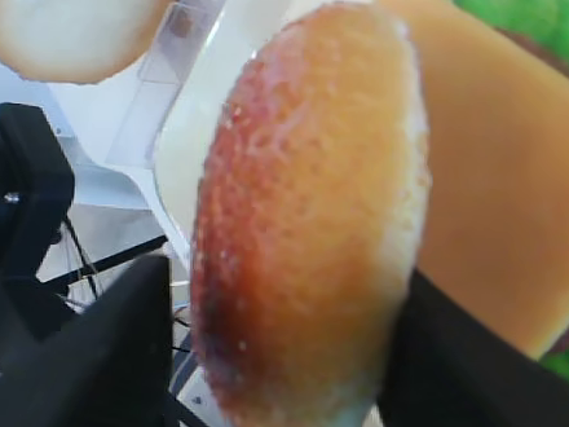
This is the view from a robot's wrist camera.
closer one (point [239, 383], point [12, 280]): point [239, 383]
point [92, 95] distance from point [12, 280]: 6.0 in
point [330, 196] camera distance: 3.6 in
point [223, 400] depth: 4.4 in
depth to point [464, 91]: 5.7 in
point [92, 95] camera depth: 14.6 in
